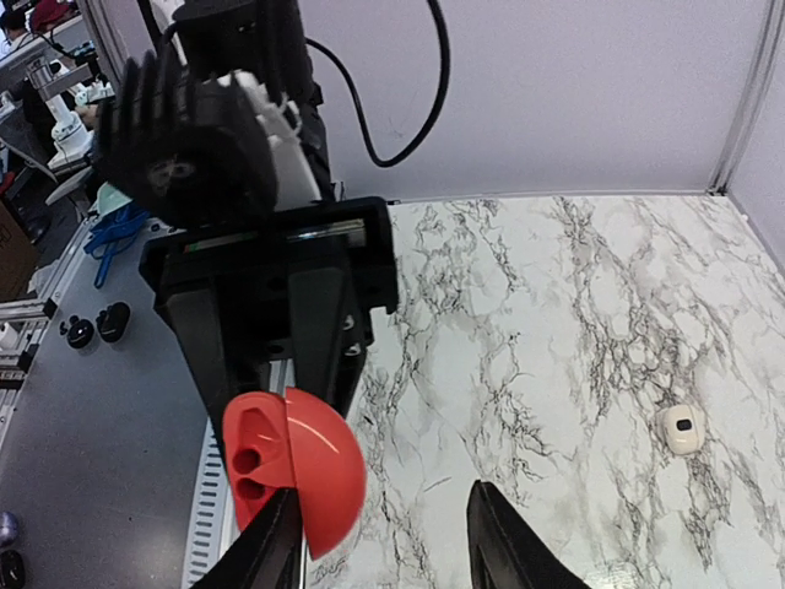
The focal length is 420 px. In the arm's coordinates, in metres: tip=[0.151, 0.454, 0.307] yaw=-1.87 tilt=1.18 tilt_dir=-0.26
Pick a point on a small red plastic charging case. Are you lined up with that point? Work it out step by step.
Small red plastic charging case: at (292, 442)
Spot straight below the gripper: (418, 572)
Gap right in the image ≈ -0.023 m
Gap up in the image ≈ 0.014 m
Image right, in the arm's axes = (cos(yaw), sin(yaw)) = (cos(-1.87), sin(-1.87)) = (-0.295, -0.956)
Image up, in the arm's axes = (-sin(yaw), cos(yaw)) = (0.956, -0.295)
Move = gap right × image right + gap up × image up = -0.023 × (-0.295, -0.956) + 0.014 × (0.956, -0.295) = (0.020, 0.018) m
Goal = tip + move = (0.151, 0.454) + (0.020, 0.018) = (0.171, 0.472) m
Length of the move = √(0.020² + 0.018²) = 0.027 m
Lined up (within 0.02 m)? 0.027 ≥ 0.02, so no
